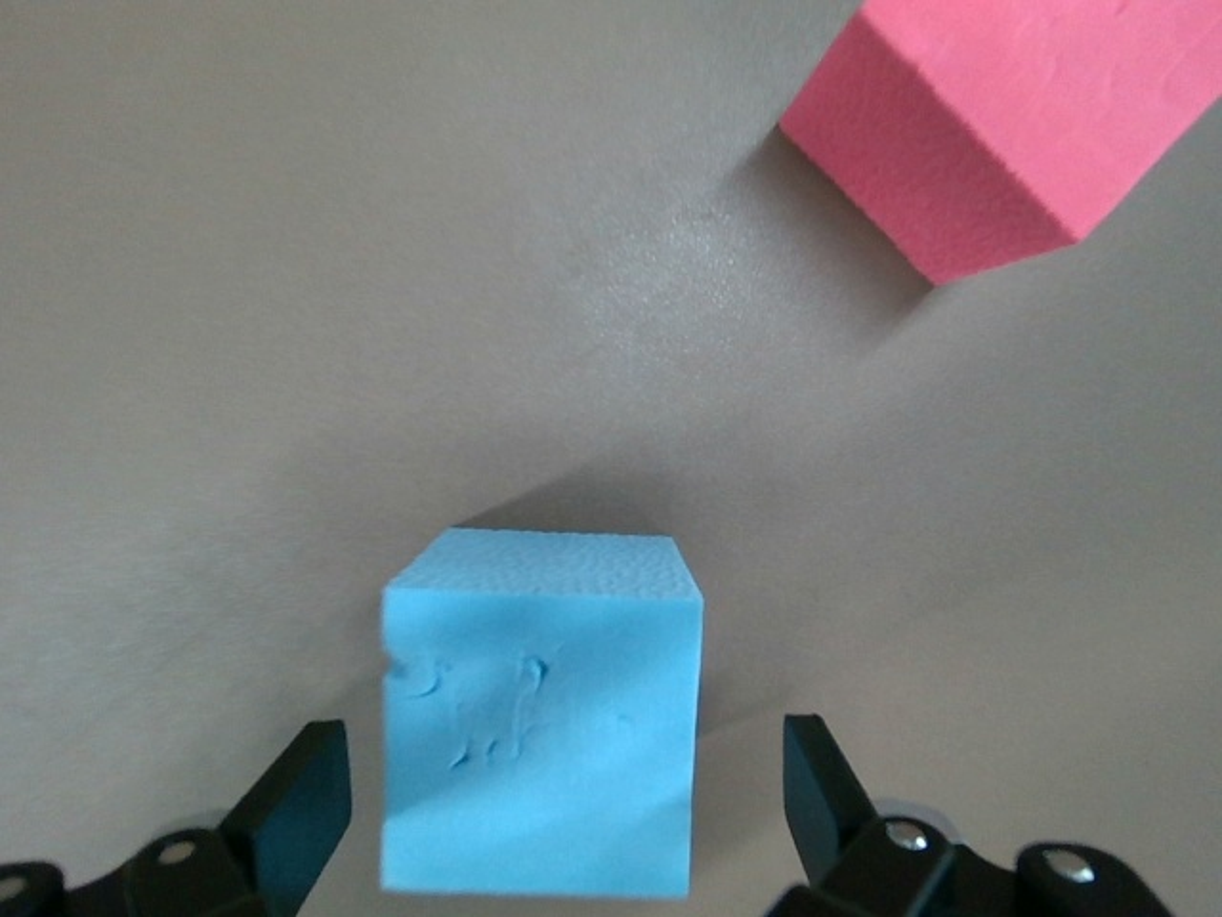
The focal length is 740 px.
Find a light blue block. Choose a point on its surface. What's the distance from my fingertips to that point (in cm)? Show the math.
Where the fingertips would meet: pixel (566, 730), depth ≈ 16.4 cm
Light blue block: pixel (545, 648), depth ≈ 13.8 cm
Forward = object depth − fingertip depth = 13.8 − 16.4 = -2.6 cm
Right of the fingertips ≈ -0.2 cm
Down from the fingertips ≈ -2.5 cm
Straight-line distance = √(forward² + right² + down²) = √((-2.6)² + (-0.2)² + (-2.5)²) = 3.6 cm
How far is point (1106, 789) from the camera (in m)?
0.206
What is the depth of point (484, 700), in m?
0.138
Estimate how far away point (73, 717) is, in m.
0.194
